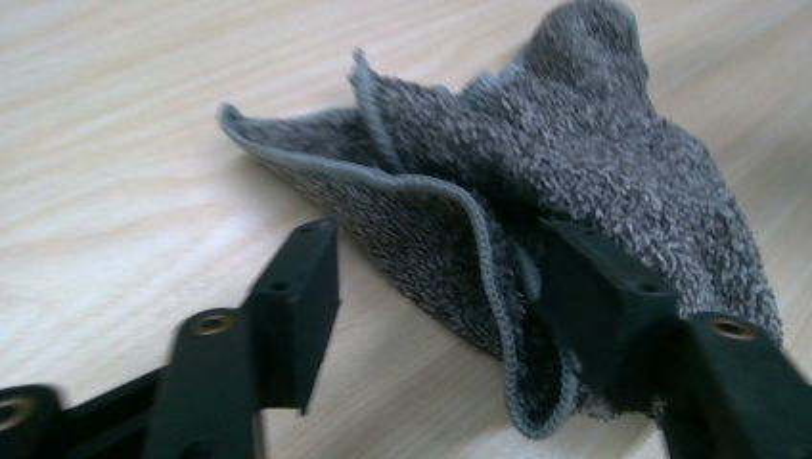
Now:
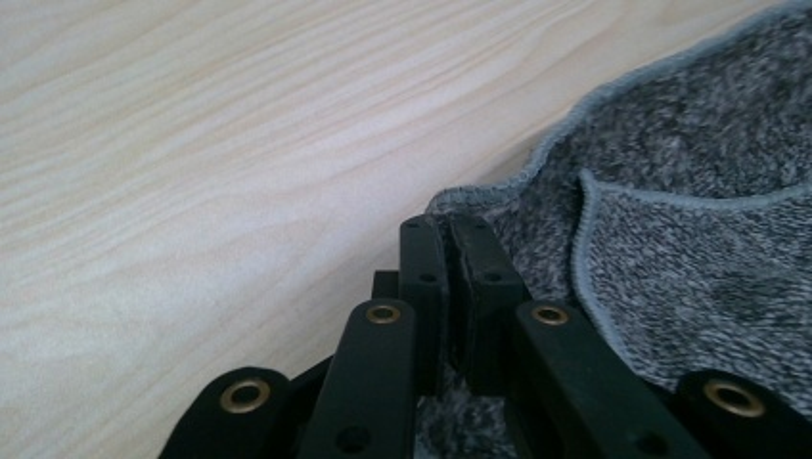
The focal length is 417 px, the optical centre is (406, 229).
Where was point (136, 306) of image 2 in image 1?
[24, 282]
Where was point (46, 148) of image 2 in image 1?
out of view
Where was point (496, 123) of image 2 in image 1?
hidden
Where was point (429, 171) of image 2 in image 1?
hidden
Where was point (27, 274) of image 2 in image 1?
out of view
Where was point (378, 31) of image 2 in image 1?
[303, 36]
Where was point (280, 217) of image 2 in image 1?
[185, 200]
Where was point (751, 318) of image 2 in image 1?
hidden
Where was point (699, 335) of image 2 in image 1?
hidden
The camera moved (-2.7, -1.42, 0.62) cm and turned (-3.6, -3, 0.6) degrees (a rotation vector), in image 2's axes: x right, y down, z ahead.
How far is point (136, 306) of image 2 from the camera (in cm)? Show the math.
In image 1: (24, 282)
Lens distortion: small
Without the rotation = (24, 282) rotated by (3.6, 3, -0.6) degrees = (65, 257)
Disparity in x = 65 - 136 = -71 px
Pixels from centre = 65 - 406 = -341 px
Depth = (focal length * move right - pixels from centre * move ahead) / disparity = (417 * (-2.7) - (-341) * 0.62) / (-71) = (-1125.9 - (-211.42)) / (-71) = -914.48 / (-71) = 12.9 cm
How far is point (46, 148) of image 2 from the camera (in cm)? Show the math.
In image 1: out of view, so can't triangulate
Estimated depth ~ 14.3 cm
